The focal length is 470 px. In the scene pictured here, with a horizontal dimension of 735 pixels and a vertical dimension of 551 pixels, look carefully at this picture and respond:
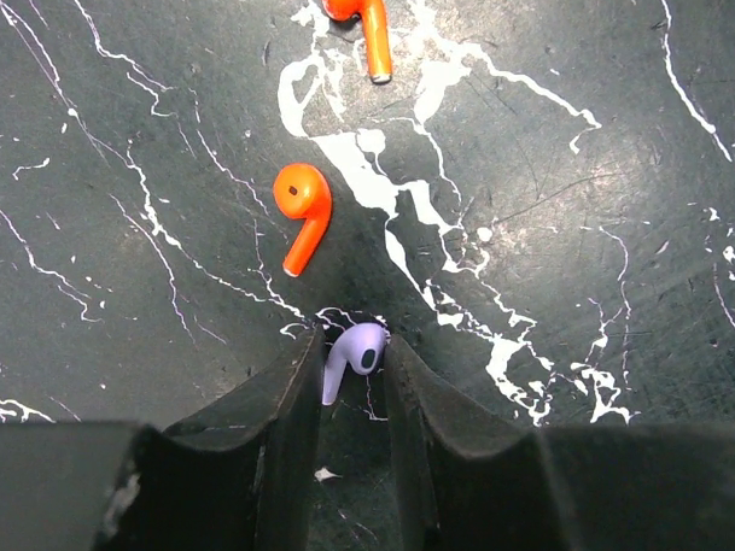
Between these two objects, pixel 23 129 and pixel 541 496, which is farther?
pixel 23 129

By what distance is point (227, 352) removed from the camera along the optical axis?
154mm

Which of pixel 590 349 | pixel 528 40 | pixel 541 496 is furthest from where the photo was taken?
pixel 590 349

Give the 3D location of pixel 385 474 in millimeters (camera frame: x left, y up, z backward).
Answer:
(-6, -69, -163)

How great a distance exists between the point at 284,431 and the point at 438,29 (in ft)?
0.37

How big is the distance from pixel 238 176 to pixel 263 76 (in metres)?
0.03

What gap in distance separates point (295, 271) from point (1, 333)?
0.342 ft

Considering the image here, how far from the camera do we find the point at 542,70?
131mm

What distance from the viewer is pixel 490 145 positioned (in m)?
0.14

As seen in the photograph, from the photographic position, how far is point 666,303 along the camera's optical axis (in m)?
0.15

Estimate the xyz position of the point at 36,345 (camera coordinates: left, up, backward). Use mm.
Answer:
(112, -24, -155)

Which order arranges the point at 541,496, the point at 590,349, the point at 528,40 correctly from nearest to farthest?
the point at 541,496
the point at 528,40
the point at 590,349

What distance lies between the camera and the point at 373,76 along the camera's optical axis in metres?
0.13

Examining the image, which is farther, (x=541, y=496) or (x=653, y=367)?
(x=653, y=367)

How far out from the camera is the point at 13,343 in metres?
0.15

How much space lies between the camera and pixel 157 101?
0.14 metres

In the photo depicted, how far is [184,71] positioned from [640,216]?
0.455 feet

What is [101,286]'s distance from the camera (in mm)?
150

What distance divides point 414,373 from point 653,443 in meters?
0.07

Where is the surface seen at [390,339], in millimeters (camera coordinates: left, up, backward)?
(-7, -19, -138)

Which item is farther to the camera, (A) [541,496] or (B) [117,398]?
(B) [117,398]

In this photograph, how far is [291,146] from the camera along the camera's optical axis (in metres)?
0.14

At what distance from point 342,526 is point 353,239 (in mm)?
105
